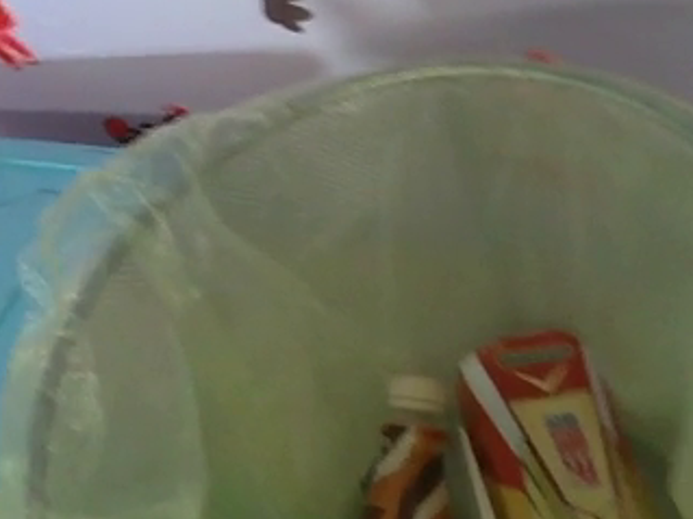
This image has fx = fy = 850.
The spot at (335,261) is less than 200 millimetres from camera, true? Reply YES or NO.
NO
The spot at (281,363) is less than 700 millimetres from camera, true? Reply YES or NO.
YES
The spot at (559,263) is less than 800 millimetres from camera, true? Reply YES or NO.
YES
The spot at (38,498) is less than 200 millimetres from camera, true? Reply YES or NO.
NO
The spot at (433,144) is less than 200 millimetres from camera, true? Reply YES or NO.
NO
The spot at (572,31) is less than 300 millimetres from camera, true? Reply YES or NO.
NO
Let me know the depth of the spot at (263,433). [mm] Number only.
428
